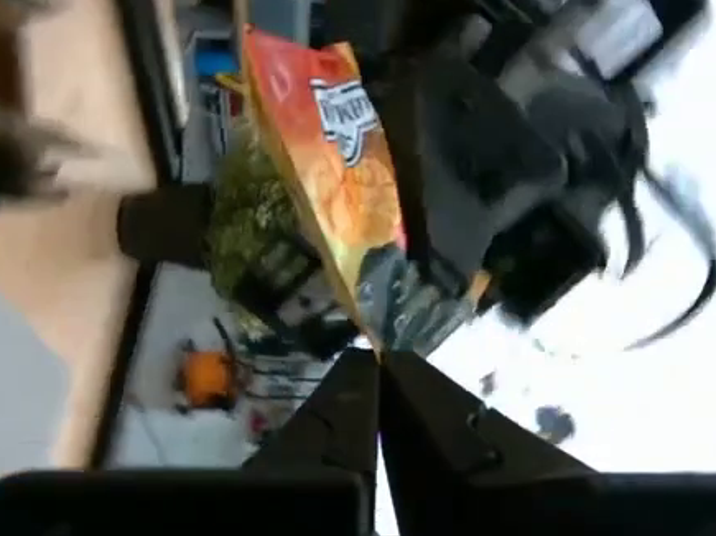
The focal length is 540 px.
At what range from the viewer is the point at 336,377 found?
8.6 cm

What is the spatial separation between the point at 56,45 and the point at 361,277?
0.32 metres

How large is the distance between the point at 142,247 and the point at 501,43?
0.38 m

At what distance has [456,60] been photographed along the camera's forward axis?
162 mm

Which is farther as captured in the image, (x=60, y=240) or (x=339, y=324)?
(x=60, y=240)

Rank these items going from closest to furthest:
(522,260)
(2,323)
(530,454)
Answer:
1. (530,454)
2. (522,260)
3. (2,323)

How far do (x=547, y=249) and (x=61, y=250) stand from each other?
30.5cm

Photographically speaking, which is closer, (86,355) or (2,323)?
(2,323)

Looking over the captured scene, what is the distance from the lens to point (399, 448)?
3.39 inches

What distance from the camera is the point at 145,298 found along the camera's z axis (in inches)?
19.78

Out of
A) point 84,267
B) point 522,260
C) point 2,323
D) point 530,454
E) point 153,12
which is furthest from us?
point 153,12

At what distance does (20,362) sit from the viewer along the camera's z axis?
0.30 meters

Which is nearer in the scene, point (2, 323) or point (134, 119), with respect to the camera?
point (2, 323)

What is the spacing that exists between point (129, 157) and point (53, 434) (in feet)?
0.84

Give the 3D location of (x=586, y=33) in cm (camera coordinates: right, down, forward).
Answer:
(7.2, -7.5, 17.3)

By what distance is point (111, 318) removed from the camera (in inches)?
17.40

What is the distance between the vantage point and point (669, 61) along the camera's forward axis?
18.5 centimetres

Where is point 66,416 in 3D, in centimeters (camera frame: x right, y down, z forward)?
(-20.5, 10.5, 35.9)

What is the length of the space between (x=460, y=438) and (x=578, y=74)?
15.7cm

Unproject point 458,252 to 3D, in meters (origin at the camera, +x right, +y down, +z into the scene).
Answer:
(0.024, -0.004, 0.132)

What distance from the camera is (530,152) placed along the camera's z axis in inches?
6.64

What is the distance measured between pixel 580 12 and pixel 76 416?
39.2 cm

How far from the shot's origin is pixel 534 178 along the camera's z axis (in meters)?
0.17
